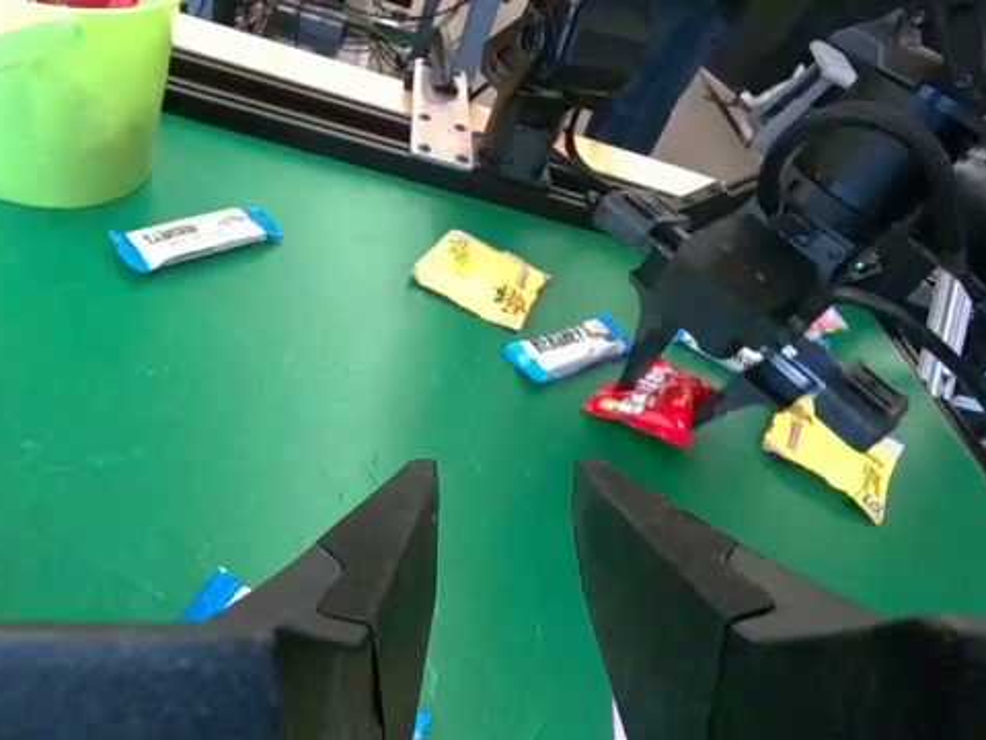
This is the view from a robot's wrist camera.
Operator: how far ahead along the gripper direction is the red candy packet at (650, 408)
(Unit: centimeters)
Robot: Approx. 25 cm.
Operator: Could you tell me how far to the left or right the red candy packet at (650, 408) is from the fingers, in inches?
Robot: Right: 4 in.
